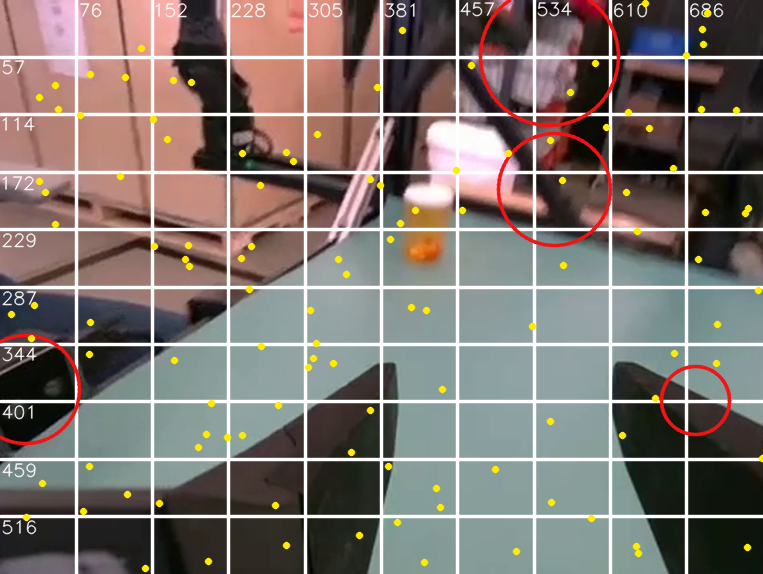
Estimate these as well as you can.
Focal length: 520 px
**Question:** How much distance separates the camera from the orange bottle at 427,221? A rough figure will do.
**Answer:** 48 cm

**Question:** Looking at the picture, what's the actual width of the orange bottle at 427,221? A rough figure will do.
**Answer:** 4 cm

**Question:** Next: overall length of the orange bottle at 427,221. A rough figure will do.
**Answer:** 8 cm

